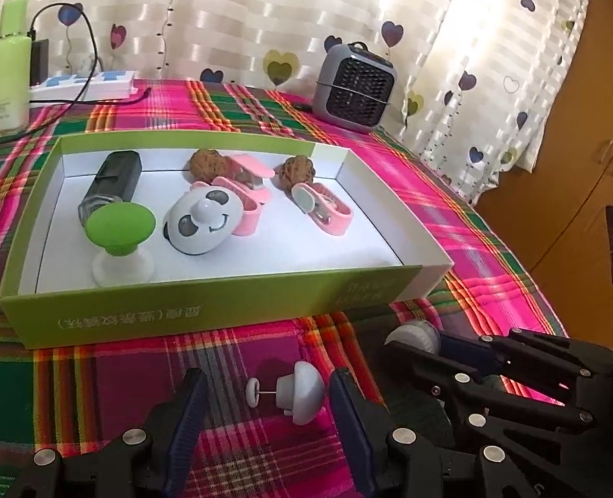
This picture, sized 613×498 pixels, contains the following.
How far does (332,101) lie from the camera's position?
0.433 m

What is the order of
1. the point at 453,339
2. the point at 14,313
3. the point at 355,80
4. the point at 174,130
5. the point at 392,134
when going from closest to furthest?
the point at 14,313 → the point at 453,339 → the point at 174,130 → the point at 355,80 → the point at 392,134

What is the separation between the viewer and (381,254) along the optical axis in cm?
23.0

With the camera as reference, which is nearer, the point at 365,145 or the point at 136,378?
the point at 136,378

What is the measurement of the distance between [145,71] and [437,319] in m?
0.558

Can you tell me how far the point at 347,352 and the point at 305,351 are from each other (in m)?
0.023

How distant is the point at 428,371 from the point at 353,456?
0.225 ft

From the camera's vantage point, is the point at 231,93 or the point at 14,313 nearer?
the point at 14,313

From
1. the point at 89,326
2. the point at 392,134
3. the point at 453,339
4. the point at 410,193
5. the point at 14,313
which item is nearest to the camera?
the point at 14,313

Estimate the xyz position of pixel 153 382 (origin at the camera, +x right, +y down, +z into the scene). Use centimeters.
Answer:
(-6.1, 5.3, 10.7)

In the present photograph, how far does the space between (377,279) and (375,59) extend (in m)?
0.395

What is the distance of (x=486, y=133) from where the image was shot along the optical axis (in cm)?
79.4

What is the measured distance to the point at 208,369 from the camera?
0.121 metres

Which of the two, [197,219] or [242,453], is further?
[197,219]

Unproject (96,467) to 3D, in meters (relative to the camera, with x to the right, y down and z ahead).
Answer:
(-0.052, 0.054, 0.052)

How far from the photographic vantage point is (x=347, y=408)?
0.286 feet

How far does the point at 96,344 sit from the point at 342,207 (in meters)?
0.182

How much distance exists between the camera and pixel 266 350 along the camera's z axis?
0.455 feet

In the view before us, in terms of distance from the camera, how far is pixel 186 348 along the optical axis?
125 mm

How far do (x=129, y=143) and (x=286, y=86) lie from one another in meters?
0.462

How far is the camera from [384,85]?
0.428 metres

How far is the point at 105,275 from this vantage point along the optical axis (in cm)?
12.8

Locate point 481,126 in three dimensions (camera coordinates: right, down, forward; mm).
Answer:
(529, -383, 793)
